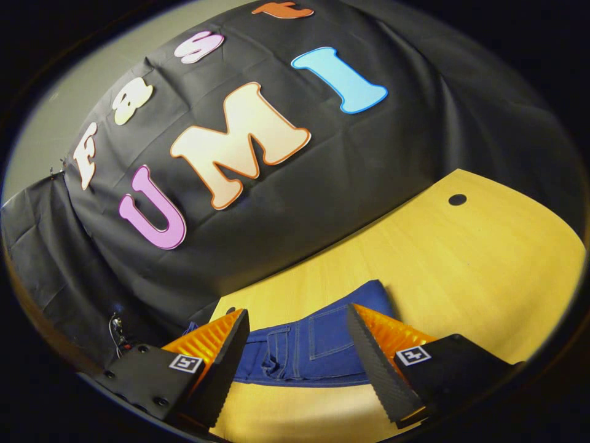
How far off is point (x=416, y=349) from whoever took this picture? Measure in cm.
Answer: 6.3 cm
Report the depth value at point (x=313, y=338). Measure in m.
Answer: 0.346 m
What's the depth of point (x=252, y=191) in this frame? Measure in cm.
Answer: 54.2 cm
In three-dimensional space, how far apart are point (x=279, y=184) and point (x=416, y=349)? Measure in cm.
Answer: 51.7 cm
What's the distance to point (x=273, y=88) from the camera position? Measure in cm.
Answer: 42.0 cm
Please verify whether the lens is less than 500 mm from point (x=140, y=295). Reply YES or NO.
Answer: NO
